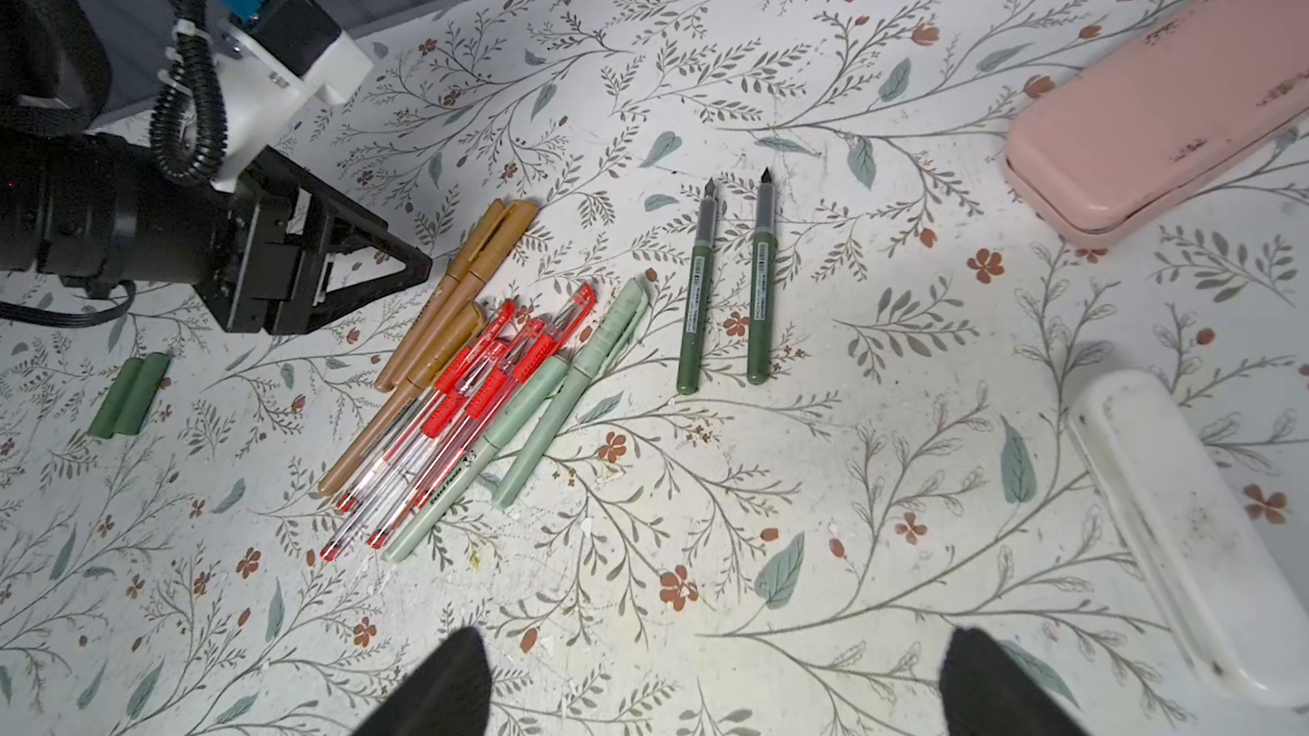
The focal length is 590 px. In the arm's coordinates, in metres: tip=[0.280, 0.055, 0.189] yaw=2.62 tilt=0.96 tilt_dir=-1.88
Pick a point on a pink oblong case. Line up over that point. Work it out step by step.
Pink oblong case: pixel (1212, 85)
Going straight down, the gripper lands at: (846, 657)
Offset right in the picture: about 0.181 m
Offset up in the picture: about 0.211 m
Picture right, in the arm's axes = (cos(yaw), sin(yaw)) = (cos(2.62), sin(2.62)) = (-0.867, 0.498)
Picture up, in the arm's axes = (-sin(yaw), cos(yaw)) = (-0.498, -0.867)
Move = offset right * picture right + offset up * picture up = 0.181 * (-0.867, 0.498) + 0.211 * (-0.498, -0.867) = (-0.262, -0.093) m
New position = tip + move = (0.280, 0.055) + (-0.262, -0.093) = (0.018, -0.038) m
Distance to move = sqrt((-0.262)^2 + (-0.093)^2) = 0.278 m
Lined up before moving (within 0.02 m)? 0.278 >= 0.02, so no
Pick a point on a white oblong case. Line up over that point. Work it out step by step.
White oblong case: pixel (1203, 532)
Going straight down, the gripper lands at: (846, 657)
Offset right in the picture: about 0.124 m
Offset up in the picture: about 0.037 m
Picture right, in the arm's axes = (cos(yaw), sin(yaw)) = (cos(2.62), sin(2.62)) = (-0.867, 0.498)
Picture up, in the arm's axes = (-sin(yaw), cos(yaw)) = (-0.498, -0.867)
Move = offset right * picture right + offset up * picture up = 0.124 * (-0.867, 0.498) + 0.037 * (-0.498, -0.867) = (-0.126, 0.030) m
New position = tip + move = (0.280, 0.055) + (-0.126, 0.030) = (0.154, 0.085) m
Distance to move = sqrt((-0.126)^2 + 0.030^2) = 0.130 m
Lined up before moving (within 0.02 m)? 0.130 >= 0.02, so no
